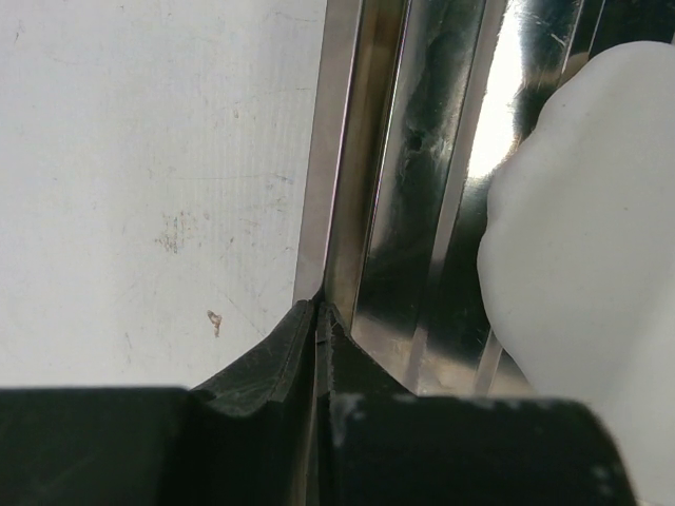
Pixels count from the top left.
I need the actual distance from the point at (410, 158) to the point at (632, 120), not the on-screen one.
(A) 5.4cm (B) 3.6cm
(A)
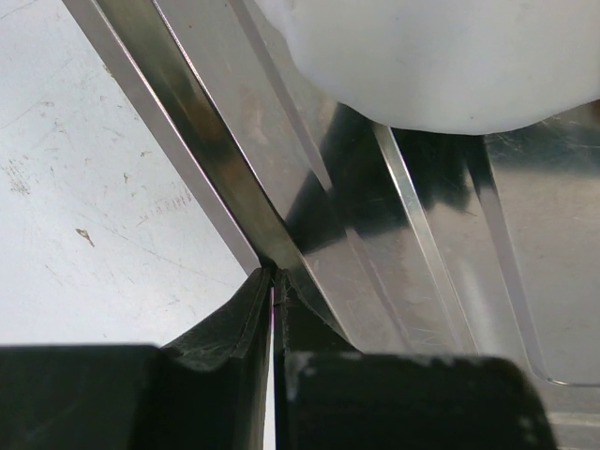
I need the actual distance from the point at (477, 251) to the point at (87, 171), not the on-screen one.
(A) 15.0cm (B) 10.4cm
(A)
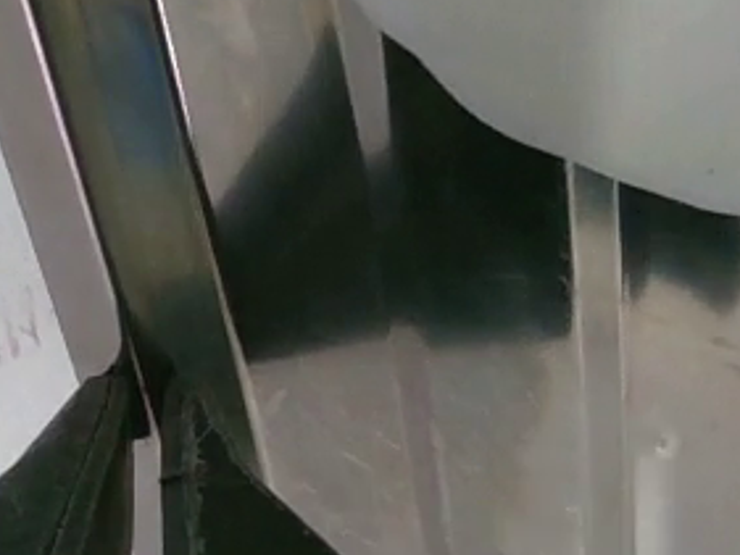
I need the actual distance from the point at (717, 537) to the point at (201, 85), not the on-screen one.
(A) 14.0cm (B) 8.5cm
(B)
